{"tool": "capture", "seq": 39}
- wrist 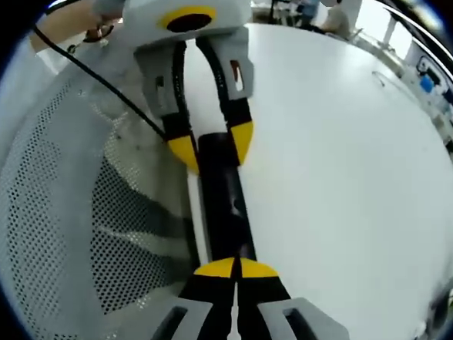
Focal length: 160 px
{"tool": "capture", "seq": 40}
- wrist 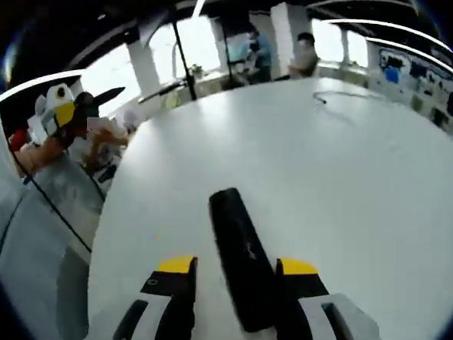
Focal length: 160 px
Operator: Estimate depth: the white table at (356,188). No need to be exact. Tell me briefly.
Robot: Depth: 15 centimetres.
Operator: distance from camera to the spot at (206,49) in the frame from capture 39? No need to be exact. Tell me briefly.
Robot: Approximately 10 centimetres.
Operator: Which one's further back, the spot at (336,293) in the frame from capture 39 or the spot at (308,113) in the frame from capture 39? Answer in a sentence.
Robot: The spot at (308,113) in the frame from capture 39 is the more distant one.
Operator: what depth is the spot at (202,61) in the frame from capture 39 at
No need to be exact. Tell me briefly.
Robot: Looks like 29 centimetres.
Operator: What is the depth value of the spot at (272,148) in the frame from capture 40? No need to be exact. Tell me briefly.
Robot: 26 centimetres from the camera.
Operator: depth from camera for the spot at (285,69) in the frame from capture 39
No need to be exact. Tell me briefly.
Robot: 27 centimetres from the camera.
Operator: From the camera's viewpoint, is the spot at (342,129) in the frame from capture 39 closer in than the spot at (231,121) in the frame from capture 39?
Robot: nope
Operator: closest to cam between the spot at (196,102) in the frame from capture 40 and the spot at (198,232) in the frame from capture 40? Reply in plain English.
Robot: Should be the spot at (198,232) in the frame from capture 40.
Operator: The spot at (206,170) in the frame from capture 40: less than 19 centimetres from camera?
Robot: nope
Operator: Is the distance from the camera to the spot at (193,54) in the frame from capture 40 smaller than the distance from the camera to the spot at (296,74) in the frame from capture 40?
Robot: nope
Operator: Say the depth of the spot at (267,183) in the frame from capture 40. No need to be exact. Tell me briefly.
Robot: Maybe 20 centimetres.
